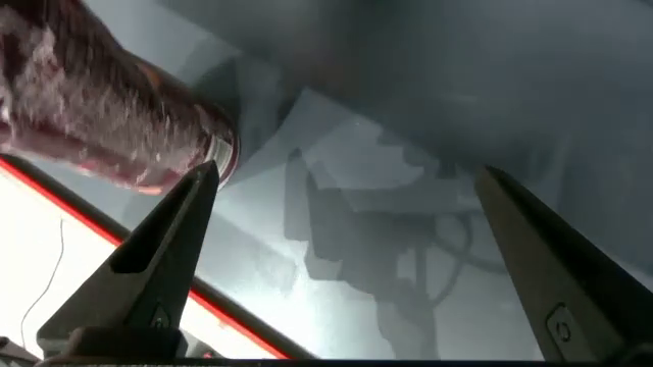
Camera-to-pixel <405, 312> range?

0.21 m

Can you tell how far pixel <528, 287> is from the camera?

0.09 m

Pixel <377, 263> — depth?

0.21 m

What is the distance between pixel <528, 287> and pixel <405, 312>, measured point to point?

0.13 m

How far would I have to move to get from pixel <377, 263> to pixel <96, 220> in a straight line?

0.19 m

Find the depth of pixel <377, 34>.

0.24 m

